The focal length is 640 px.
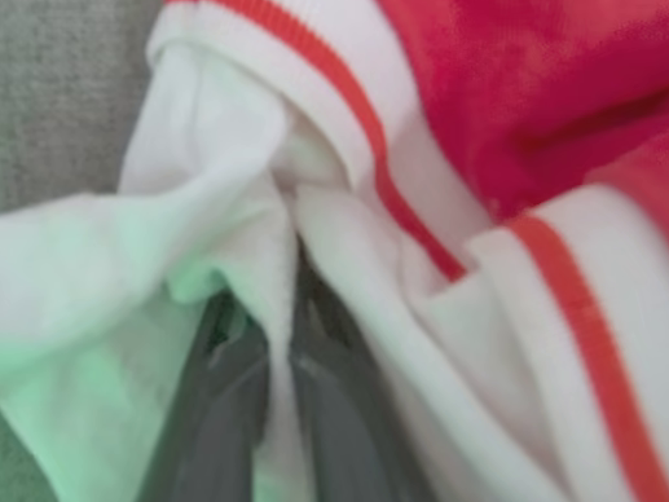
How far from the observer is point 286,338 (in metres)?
0.082

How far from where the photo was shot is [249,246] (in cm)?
8.3

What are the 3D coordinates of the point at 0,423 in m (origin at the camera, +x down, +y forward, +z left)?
(0.023, 0.086, 0.045)

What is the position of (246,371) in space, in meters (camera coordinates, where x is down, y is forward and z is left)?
(0.014, 0.076, 0.010)

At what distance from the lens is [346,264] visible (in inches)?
3.38

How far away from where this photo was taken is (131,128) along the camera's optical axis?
0.082m

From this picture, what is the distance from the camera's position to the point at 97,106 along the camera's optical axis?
80 millimetres

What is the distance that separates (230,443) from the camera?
69 millimetres

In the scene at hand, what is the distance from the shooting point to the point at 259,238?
8.4 cm

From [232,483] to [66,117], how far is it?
0.160ft

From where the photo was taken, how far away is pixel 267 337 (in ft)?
0.267

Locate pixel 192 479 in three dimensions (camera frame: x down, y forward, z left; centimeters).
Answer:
(2.1, 6.3, 1.4)

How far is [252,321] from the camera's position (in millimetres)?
83
